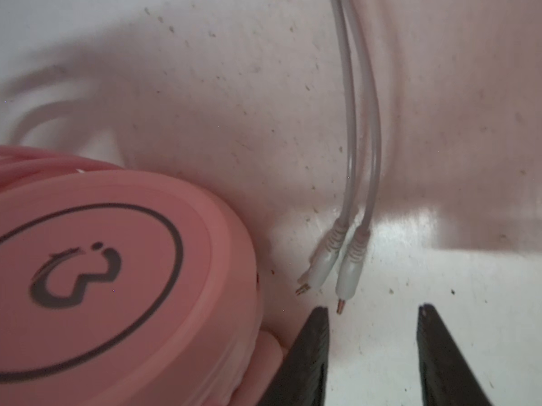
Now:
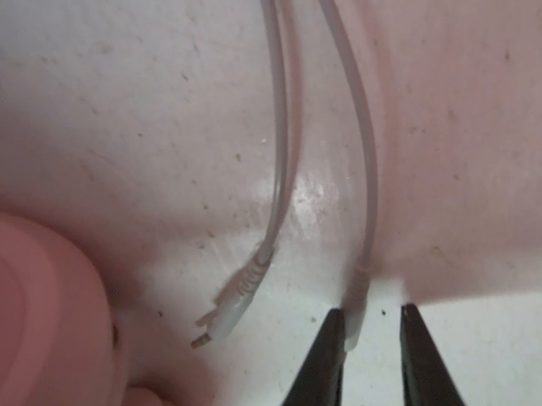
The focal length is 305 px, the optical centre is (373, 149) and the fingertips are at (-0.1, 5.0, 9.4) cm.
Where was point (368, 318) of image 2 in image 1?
[438, 295]
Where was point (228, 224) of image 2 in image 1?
[329, 203]
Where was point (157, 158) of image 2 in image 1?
[283, 148]
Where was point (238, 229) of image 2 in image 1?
[336, 207]
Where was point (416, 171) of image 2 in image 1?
[486, 165]
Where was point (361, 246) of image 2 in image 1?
[436, 228]
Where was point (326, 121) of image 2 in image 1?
[411, 121]
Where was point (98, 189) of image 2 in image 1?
[241, 170]
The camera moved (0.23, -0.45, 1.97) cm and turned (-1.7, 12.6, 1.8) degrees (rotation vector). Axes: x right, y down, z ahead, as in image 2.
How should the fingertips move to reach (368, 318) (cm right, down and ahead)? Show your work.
Match in image 1: (438, 295)
Lens distortion: small
With the camera's turn undone = (438, 295) rotated by (1.7, -12.6, -1.8) degrees = (374, 280)
Shift in y = 280 - 318 = -38 px
Pixels from centre = 280 - 149 = 131 px
Depth = (focal length × move down - pixels from centre × move ahead) / shift = (305 × (-0.45) - 131 × 1.97) / (-38) = (-137.25 - 258.07) / (-38) = -395.32 / (-38) = 10.4 cm
Right of the camera ≈ -0.2 cm
Down from the camera ≈ 5.4 cm
Offset = (right, down, depth) - fingertips = (-0.2, 5.4, 10.4) - (-0.1, 5.0, 9.4) = (-0.1, 0.4, 1.0) cm
Would closing now pinch that exact spot? maybe
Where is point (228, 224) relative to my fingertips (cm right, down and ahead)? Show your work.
Match in image 1: (329, 203)
Lens distortion: small
With the camera's turn undone = (329, 203) rotated by (1.7, -12.6, -1.8) degrees = (259, 199)
Shift in x = 259 - 228 = 31 px
Pixels from centre = 259 - 373 = -114 px
Depth = (focal length × move right - pixels from centre × move ahead) / shift = (305 × 0.23 - (-114) × 1.97) / 31 = (70.15 - (-224.58)) / 31 = 294.73 / 31 = 9.5 cm
Right of the camera = (x - centre x) × depth / focal length = (228 - 373) × 9.5 / 305 = -4.5 cm
Down from the camera = (y - centre y) × depth / focal length = (224 - 149) × 9.5 / 305 = 2.3 cm
Offset = (right, down, depth) - fingertips = (-4.5, 2.3, 9.5) - (-0.1, 5.0, 9.4) = (-4.4, -2.7, 0.1) cm
Would closing now pinch that exact spot? no
